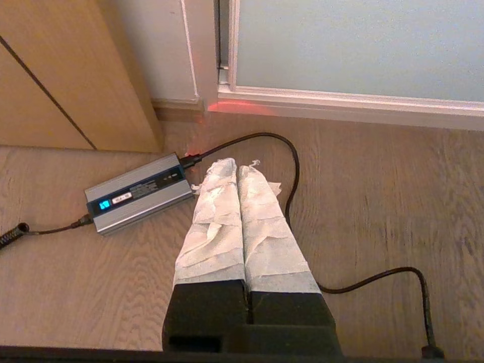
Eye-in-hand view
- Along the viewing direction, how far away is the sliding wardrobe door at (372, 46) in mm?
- Around 603 mm.
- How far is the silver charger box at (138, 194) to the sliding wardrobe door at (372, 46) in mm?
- Around 543 mm.
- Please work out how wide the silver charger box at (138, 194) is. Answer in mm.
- Around 107 mm.
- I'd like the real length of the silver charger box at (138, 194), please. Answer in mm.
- Around 223 mm.
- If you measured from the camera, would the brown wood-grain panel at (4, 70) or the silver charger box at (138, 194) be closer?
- The brown wood-grain panel.
